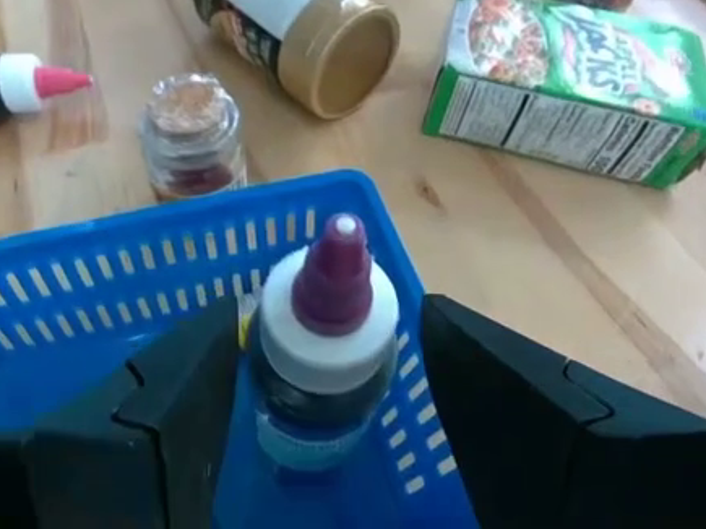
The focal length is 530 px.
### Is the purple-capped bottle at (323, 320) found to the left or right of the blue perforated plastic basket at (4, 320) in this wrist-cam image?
Right.

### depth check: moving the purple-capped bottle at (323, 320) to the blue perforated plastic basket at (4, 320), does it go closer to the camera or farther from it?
Farther.

